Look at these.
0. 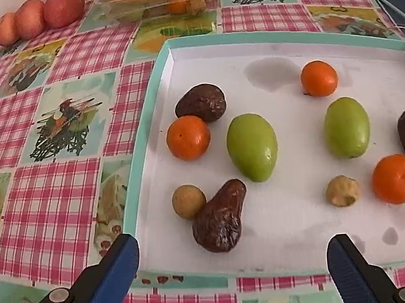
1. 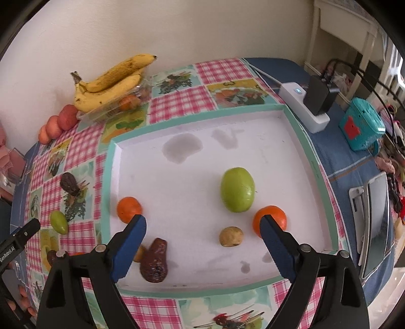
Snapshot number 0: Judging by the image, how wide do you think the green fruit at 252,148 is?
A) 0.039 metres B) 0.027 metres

A

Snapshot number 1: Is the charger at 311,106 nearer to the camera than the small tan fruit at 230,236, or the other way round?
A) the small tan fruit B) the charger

A

